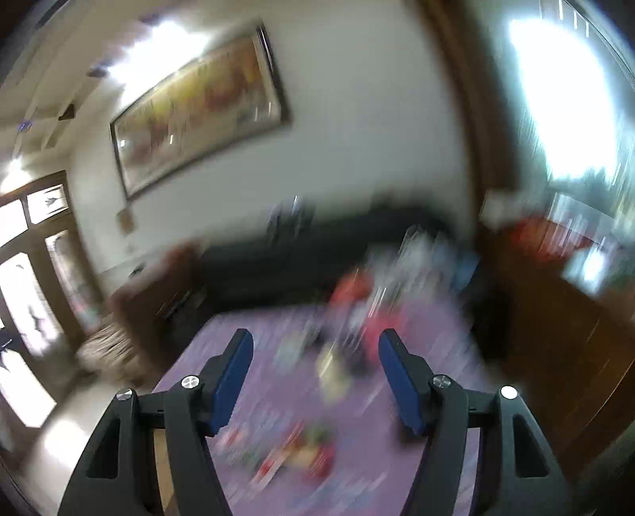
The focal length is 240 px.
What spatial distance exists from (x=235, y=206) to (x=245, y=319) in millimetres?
1172

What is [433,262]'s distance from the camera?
1.172 m

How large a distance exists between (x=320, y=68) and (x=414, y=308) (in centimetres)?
160.3

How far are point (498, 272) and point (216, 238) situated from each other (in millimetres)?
2042

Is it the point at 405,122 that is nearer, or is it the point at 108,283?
the point at 405,122

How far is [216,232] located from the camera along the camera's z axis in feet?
6.242

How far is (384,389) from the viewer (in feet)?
1.545

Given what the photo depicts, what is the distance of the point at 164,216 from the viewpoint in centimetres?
192.0

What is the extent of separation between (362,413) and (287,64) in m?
1.932

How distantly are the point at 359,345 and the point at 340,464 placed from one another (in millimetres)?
265

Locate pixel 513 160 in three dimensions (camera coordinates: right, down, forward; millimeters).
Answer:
(1026, -561, 863)

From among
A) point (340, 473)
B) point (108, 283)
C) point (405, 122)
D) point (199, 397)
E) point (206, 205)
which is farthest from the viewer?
point (108, 283)

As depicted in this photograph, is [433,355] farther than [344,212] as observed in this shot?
No

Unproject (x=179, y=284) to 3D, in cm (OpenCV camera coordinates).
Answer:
(-106.3, 12.1, 168.8)

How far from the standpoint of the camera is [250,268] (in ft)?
5.521

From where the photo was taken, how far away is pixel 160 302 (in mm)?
1477

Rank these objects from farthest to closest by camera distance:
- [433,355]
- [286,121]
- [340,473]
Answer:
[286,121] → [433,355] → [340,473]

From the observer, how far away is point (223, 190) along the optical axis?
173.8 cm

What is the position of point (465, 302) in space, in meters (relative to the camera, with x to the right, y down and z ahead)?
(0.688, 0.156, 0.968)

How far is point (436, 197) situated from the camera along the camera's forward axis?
1.501 meters

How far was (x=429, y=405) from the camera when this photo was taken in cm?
7.1

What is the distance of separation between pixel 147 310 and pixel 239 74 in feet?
5.952

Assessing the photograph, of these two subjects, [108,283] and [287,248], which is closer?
[287,248]
